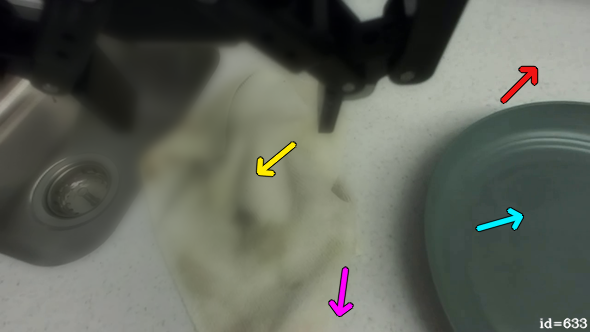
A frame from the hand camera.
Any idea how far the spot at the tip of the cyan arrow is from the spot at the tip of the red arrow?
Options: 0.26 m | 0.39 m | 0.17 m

0.17 m

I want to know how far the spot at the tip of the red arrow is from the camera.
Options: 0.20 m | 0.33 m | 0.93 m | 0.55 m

0.33 m

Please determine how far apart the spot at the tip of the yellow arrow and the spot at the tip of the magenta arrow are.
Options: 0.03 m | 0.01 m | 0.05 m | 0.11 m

0.11 m

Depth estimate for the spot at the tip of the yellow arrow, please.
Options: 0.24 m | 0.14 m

0.24 m

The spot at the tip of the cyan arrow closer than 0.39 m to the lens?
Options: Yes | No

Yes

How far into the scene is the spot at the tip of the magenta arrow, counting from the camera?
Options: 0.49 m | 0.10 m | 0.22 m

0.22 m

